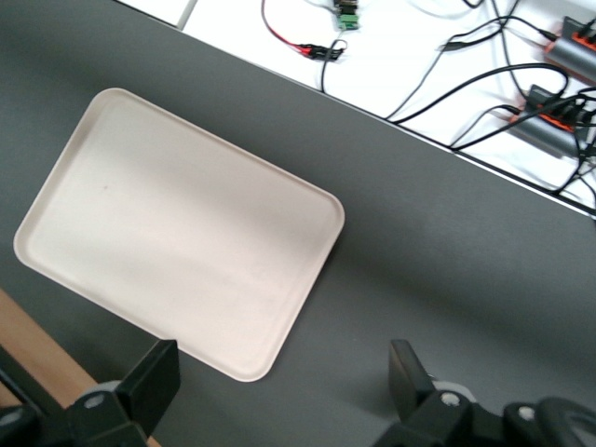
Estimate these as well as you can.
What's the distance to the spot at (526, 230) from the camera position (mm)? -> I'd say 491 mm.
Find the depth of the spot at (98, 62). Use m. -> The spot at (98, 62) sits about 0.514 m away.
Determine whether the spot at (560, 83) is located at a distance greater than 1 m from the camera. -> no
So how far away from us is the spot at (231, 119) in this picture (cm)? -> About 50.6 cm.
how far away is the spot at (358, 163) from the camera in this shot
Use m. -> About 0.499 m.
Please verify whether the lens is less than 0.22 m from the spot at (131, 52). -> no
